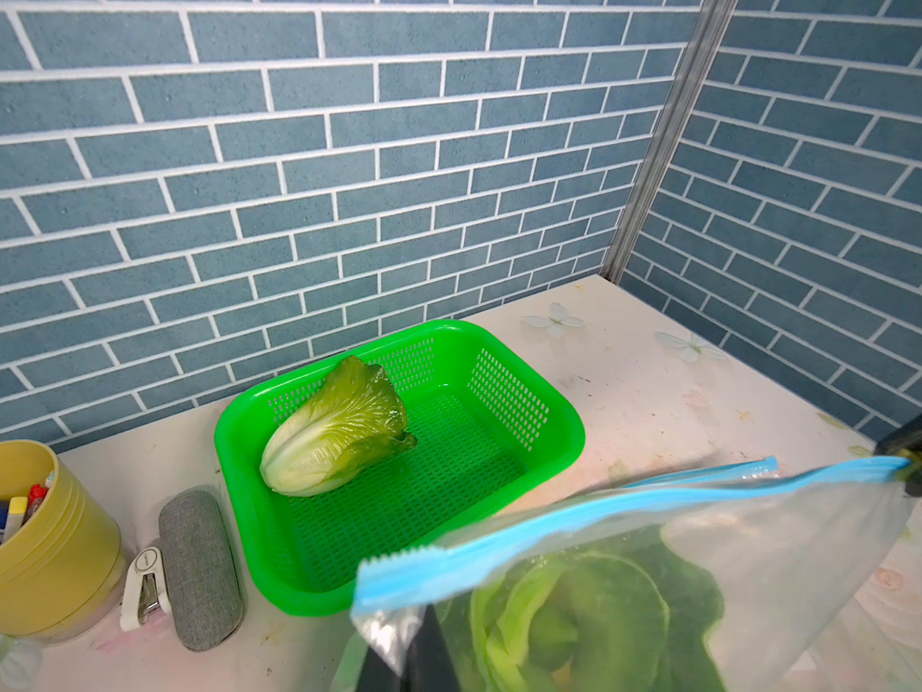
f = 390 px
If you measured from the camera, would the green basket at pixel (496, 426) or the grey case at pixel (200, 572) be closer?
grey case
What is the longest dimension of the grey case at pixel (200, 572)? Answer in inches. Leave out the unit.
6.2
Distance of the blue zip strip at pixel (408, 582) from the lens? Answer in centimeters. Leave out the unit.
7.6
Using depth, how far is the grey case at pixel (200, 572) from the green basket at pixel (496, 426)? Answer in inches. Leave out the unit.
14.7
